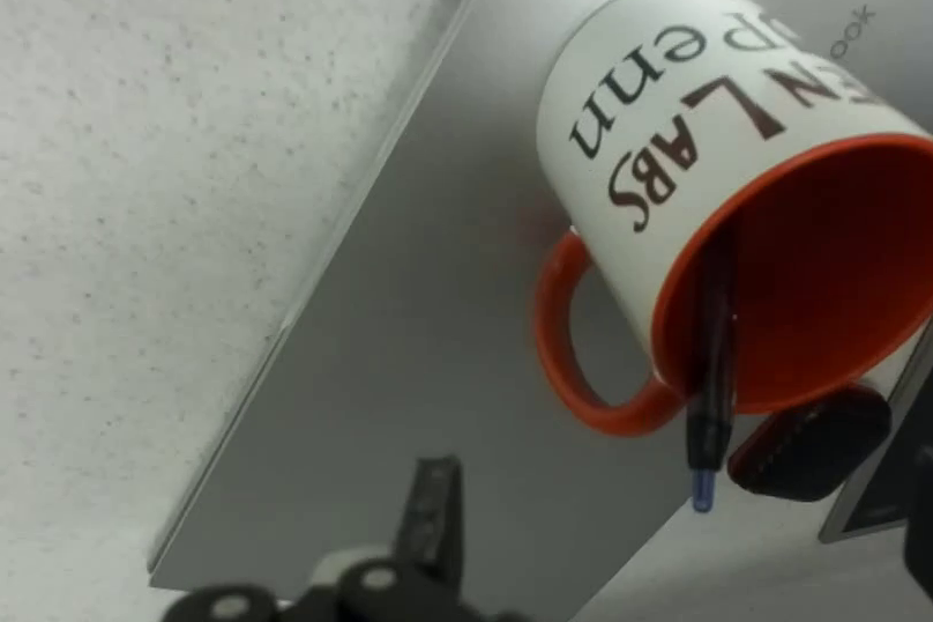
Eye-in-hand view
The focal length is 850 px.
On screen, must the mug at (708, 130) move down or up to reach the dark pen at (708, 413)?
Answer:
Down
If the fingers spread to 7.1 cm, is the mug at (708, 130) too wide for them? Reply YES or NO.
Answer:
YES
